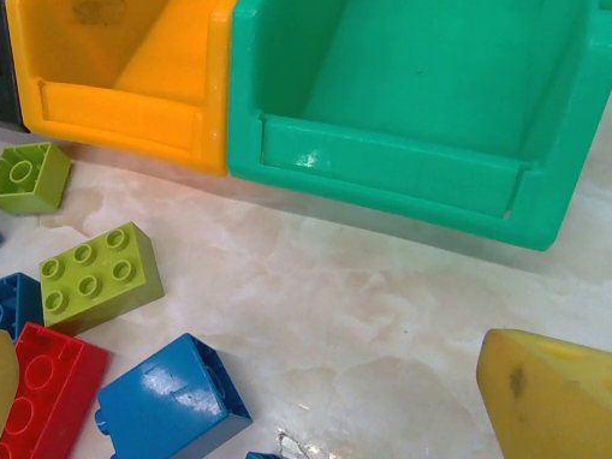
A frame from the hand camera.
> If the red brick at [47, 393] is dragged toward the loose blue brick at [173, 405], which side of the red brick at [47, 393] trails, right or left?
left
> Sweeping your eyes across from the left edge, would the red brick at [47, 393] be seen after or before the midpoint?
before
> Where should a text box go to avoid covering the loose blue brick at [173, 405], left or right?
right
